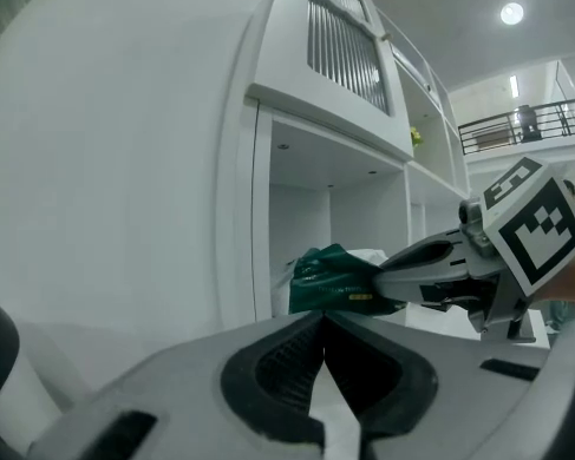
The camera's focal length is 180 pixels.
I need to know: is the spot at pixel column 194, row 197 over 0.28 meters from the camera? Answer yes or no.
No
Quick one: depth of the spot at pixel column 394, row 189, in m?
Roughly 0.291 meters
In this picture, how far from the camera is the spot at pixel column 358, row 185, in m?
Roughly 0.376 meters
